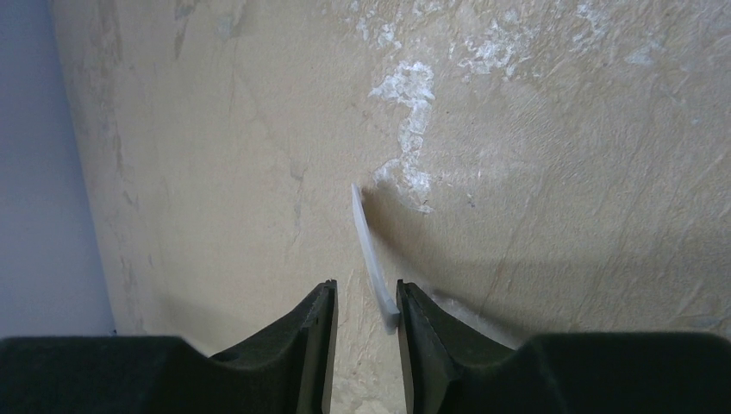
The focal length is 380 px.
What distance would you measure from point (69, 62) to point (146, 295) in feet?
1.357

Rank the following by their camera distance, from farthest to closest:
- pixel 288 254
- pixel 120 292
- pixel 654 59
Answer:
1. pixel 120 292
2. pixel 288 254
3. pixel 654 59

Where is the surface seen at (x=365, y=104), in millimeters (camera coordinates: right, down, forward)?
(-3, -47, 165)

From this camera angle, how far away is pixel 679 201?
0.095 meters

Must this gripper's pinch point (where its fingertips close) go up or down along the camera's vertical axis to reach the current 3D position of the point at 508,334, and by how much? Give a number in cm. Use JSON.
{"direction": "down", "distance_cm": 1.8}

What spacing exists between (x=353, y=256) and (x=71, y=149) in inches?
29.34

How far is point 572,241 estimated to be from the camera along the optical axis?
0.115m

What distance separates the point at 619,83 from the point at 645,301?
0.061 meters

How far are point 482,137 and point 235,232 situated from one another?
0.676 ft

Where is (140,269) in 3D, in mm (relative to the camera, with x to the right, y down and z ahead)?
(-308, 76, 494)

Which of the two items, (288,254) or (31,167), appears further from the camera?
(31,167)

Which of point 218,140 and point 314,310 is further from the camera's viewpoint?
point 218,140

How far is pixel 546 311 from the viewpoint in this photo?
0.409 ft

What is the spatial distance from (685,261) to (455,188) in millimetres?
71

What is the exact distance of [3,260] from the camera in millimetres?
625

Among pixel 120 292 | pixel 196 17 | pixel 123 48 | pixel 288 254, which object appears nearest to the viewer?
pixel 288 254

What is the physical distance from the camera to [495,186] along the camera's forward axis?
0.426ft

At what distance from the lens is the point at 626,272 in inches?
4.19

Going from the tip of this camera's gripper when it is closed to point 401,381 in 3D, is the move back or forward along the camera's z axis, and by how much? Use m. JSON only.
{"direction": "forward", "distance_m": 0.032}

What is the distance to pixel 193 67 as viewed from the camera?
0.921ft

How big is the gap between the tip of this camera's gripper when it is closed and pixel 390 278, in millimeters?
26

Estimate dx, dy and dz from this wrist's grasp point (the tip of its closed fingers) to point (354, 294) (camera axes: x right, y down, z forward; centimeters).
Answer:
(-0.7, 1.6, 4.5)

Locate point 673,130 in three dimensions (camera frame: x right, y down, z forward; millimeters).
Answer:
(76, -21, 94)

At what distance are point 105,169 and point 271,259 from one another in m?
0.448

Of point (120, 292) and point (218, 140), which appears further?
point (120, 292)

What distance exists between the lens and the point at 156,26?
1.042ft

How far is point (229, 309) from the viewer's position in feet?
1.016
